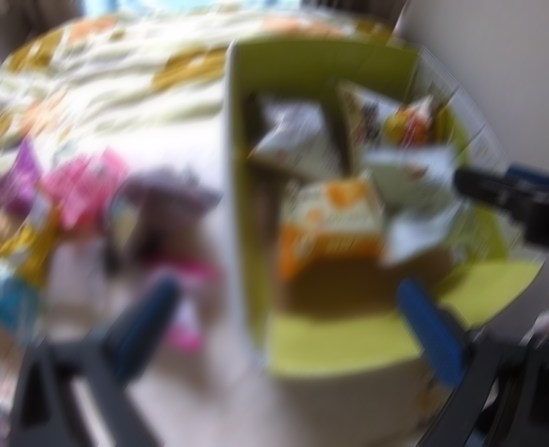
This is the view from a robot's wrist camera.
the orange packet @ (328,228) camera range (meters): 0.217
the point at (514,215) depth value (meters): 0.082
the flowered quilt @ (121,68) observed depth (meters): 0.650
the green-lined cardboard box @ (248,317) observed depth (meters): 0.130
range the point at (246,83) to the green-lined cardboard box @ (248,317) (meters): 0.251
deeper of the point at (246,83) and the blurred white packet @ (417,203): point at (246,83)
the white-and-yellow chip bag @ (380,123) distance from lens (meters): 0.246
